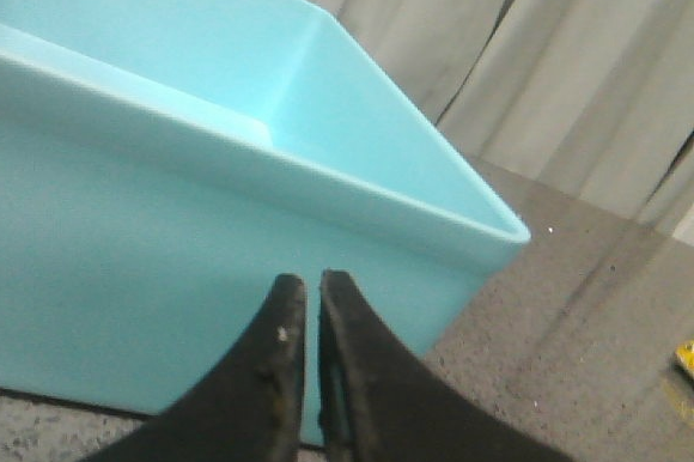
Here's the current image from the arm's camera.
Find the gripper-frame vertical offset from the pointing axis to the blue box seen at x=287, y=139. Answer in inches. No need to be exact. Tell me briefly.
It's 2 in down in the gripper's frame.
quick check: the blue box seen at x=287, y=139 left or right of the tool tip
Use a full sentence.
Compared with the jaws, the blue box seen at x=287, y=139 is off to the left.
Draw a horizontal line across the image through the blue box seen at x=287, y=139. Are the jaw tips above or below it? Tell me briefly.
In the image, the jaw tips are below the blue box seen at x=287, y=139.
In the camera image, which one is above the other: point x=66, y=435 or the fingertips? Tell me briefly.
The fingertips appear above point x=66, y=435 in the camera image.
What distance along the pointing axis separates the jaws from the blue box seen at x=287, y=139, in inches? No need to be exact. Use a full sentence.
The blue box seen at x=287, y=139 lies ahead of the gripper tips, along the gripper axis, by 12 in.
